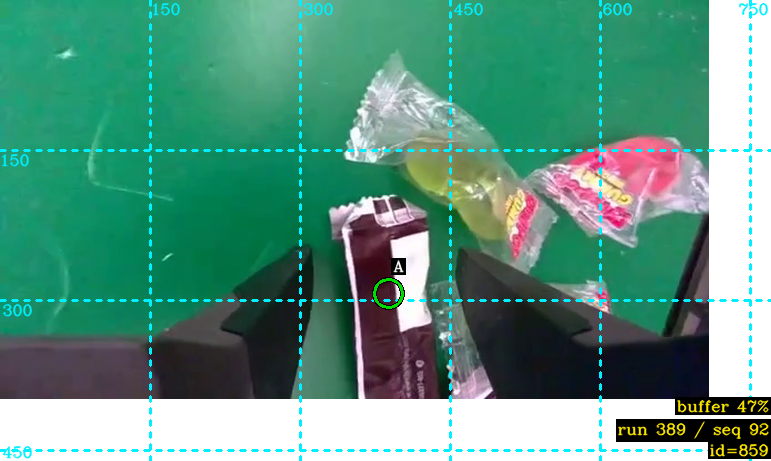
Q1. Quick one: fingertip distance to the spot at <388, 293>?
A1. 9 mm

